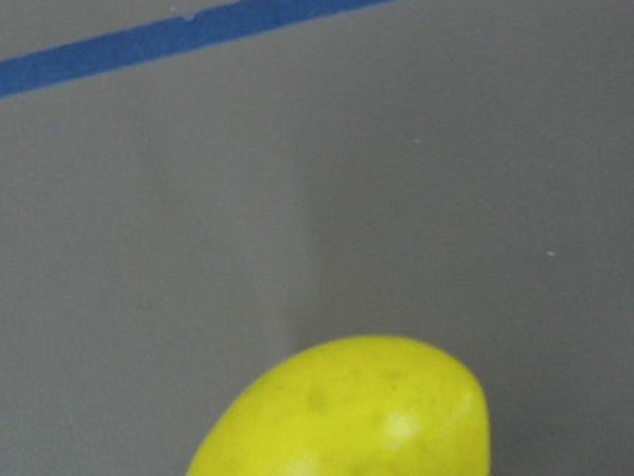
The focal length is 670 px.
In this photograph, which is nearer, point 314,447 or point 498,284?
point 314,447

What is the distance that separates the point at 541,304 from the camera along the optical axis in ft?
0.646

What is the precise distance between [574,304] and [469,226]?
38 mm

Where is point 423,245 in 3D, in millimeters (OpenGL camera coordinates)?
(30, -2, -193)

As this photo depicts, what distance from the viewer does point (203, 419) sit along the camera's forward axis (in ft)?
0.643

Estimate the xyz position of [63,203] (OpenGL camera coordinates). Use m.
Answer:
(-0.072, 0.010, -0.186)

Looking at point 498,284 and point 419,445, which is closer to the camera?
point 419,445

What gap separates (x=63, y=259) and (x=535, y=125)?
13.9cm

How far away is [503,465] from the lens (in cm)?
20.2

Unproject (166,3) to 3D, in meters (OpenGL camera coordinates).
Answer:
(-0.042, 0.065, -0.181)

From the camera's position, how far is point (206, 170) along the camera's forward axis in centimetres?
18.7

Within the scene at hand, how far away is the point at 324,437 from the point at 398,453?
16mm

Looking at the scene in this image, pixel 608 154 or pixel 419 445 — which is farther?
pixel 608 154

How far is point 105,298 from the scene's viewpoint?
19.0 cm

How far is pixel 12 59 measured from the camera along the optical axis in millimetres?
180

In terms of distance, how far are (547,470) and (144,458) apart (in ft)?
0.390

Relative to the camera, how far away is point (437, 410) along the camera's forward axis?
0.490 ft

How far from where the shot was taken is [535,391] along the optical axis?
20.0cm

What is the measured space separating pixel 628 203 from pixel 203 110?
4.82 inches

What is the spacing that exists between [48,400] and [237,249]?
0.237 feet

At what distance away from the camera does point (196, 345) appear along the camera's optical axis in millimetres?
193
